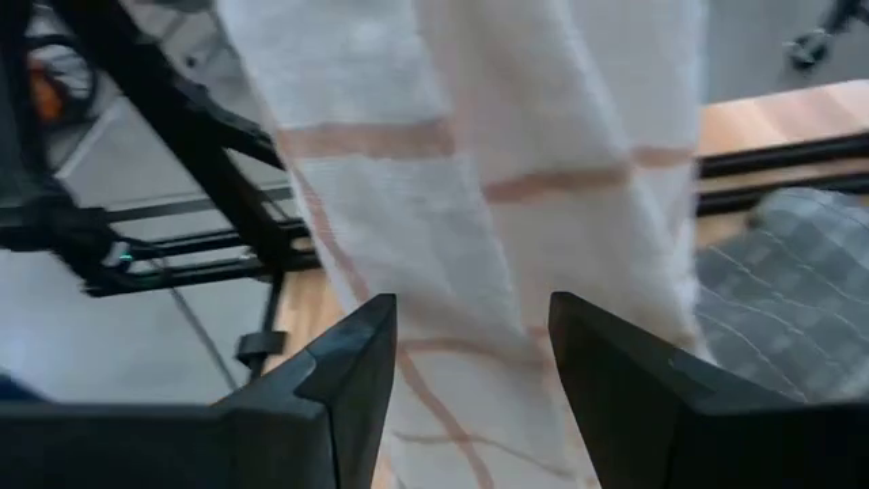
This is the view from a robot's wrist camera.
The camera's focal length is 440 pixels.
What is the fingertip distance to the grey cloth @ column 782, row 306?
Answer: 35.1 centimetres.
